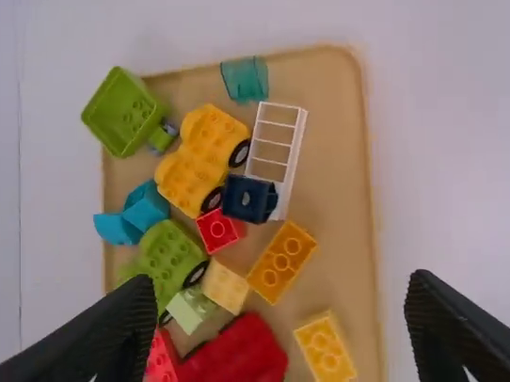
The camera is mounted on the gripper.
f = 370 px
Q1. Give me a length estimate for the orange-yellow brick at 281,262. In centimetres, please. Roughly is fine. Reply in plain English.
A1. That's around 7 centimetres.

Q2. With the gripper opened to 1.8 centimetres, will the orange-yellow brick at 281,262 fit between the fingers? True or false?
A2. false

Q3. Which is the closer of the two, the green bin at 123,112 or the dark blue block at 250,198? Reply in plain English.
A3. Pretty sure it's the dark blue block.

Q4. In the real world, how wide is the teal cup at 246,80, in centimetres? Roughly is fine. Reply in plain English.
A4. I'd estimate 4 centimetres.

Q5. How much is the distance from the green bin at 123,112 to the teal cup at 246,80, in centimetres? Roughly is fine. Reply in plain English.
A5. The distance is about 12 centimetres.

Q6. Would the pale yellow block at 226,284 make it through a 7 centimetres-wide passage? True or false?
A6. true

